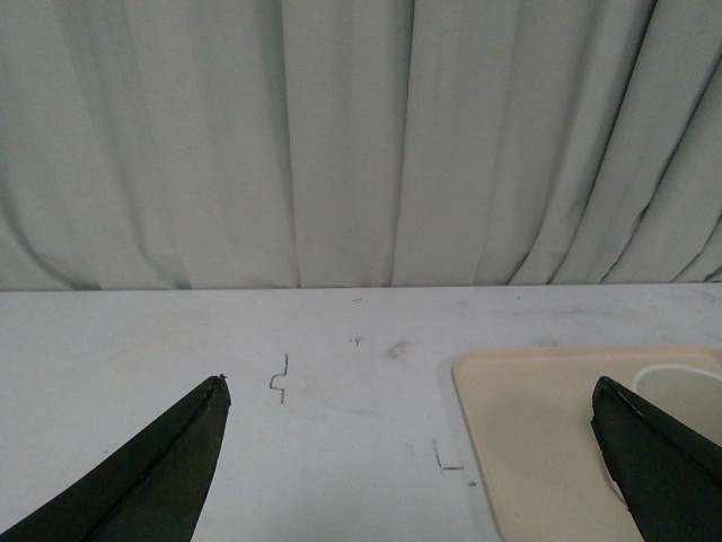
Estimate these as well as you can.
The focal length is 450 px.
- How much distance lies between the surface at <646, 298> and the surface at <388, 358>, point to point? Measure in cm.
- 36.9 cm
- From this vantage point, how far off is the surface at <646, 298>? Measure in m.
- 0.590 m
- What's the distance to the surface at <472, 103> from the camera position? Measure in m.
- 0.443 m
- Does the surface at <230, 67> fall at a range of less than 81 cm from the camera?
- yep
